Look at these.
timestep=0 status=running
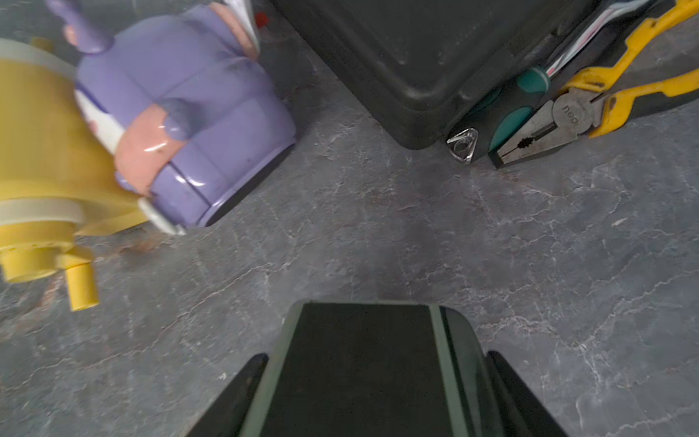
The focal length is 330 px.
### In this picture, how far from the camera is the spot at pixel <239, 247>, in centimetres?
19.2 centimetres

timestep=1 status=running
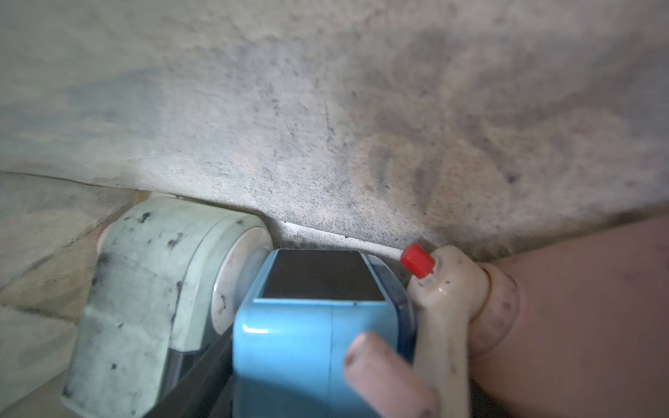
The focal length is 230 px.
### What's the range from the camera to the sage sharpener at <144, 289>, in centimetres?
9.3 centimetres

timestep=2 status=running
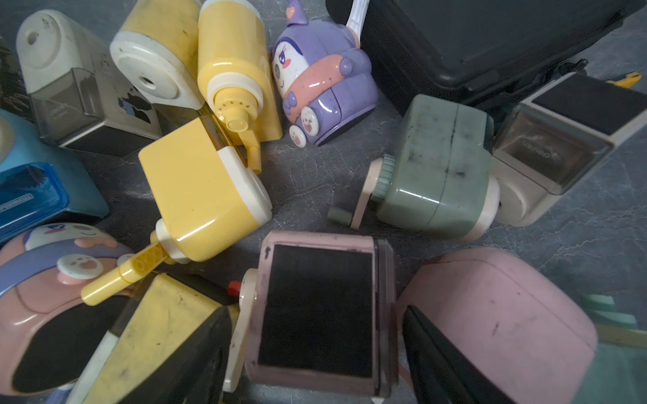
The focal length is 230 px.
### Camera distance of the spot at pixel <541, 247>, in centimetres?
18.3 centimetres

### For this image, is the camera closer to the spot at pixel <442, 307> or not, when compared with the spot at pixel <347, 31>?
yep

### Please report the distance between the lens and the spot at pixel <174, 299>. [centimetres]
12.7 centimetres

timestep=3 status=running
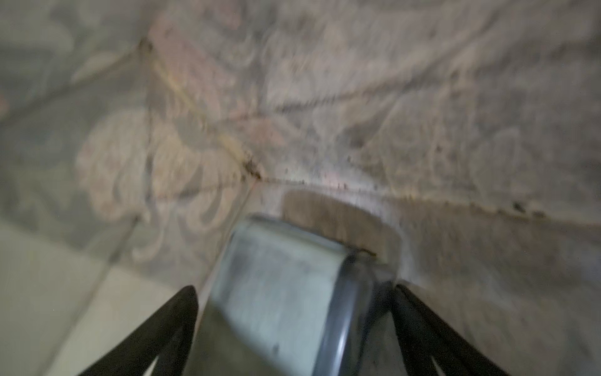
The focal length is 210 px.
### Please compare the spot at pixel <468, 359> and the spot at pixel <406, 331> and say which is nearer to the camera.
the spot at pixel <468, 359>

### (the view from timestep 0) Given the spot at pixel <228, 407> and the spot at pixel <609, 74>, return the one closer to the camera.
the spot at pixel <228, 407>

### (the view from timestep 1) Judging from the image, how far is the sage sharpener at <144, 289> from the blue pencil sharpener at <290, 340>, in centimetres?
6.8 centimetres

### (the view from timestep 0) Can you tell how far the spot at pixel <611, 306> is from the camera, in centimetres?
15.9 centimetres

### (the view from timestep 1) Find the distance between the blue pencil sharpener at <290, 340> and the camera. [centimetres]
6.7 centimetres

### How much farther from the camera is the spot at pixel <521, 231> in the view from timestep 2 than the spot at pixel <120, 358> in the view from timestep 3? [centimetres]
13.1 centimetres

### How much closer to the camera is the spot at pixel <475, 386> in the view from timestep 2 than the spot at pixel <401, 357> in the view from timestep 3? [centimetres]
3.0 centimetres

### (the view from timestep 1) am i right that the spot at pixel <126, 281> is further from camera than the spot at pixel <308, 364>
yep

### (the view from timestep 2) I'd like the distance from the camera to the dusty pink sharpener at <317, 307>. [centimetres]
9.0 centimetres

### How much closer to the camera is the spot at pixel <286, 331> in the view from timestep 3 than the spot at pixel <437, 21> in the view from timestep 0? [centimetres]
4.3 centimetres

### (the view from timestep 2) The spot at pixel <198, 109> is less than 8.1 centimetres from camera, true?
nope

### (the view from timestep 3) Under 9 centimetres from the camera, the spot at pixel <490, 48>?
yep

